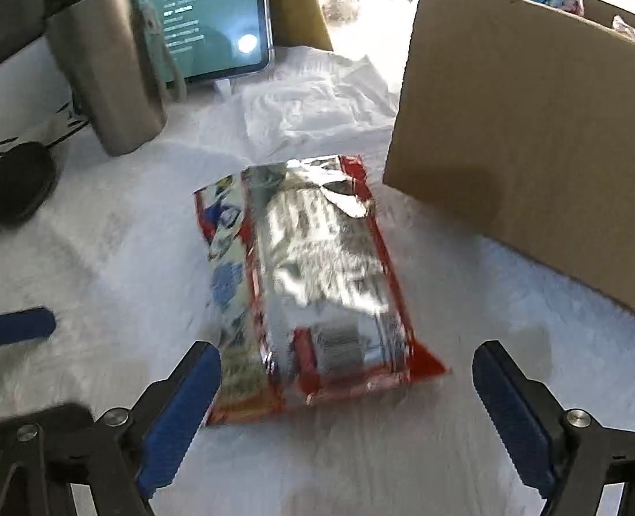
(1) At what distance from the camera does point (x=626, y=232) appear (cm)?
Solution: 11.0
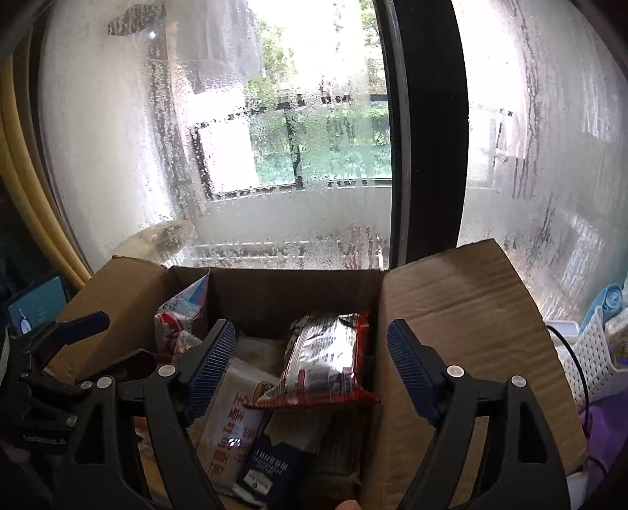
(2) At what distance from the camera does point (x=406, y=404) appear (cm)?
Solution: 11.4
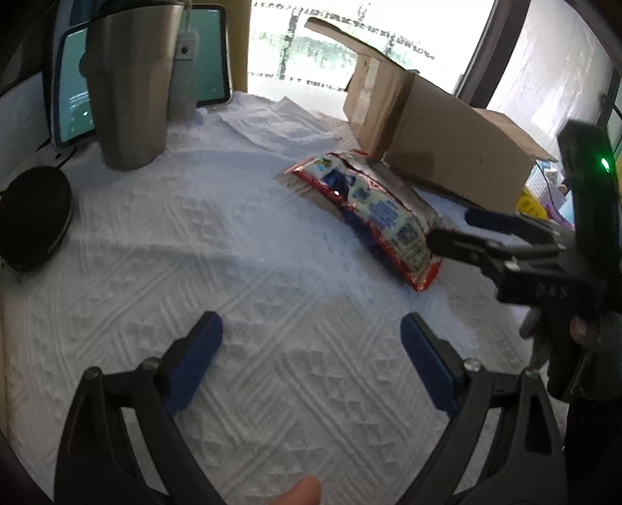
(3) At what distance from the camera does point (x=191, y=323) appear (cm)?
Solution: 11.1
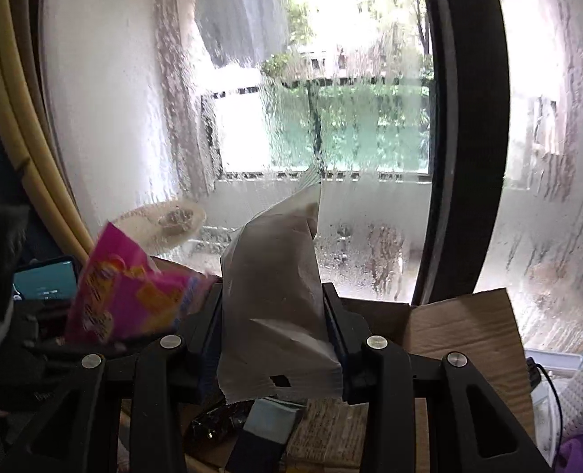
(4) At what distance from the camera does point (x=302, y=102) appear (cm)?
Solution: 30.5
